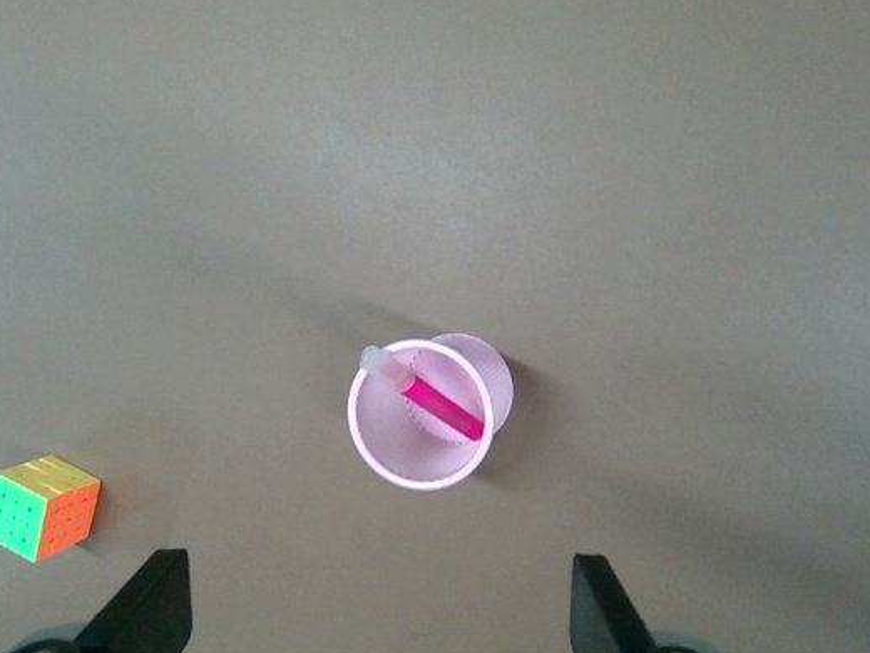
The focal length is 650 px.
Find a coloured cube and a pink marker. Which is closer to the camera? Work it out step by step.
Coloured cube: at (42, 499), depth ≈ 52.4 cm
Pink marker: at (377, 364), depth ≈ 37.3 cm
Depths: 37.3 < 52.4
Closer to the camera: pink marker
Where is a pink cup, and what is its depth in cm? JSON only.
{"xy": [404, 441], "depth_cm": 44.2}
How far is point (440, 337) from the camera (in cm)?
45.1
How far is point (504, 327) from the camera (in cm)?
45.7
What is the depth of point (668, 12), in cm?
40.6
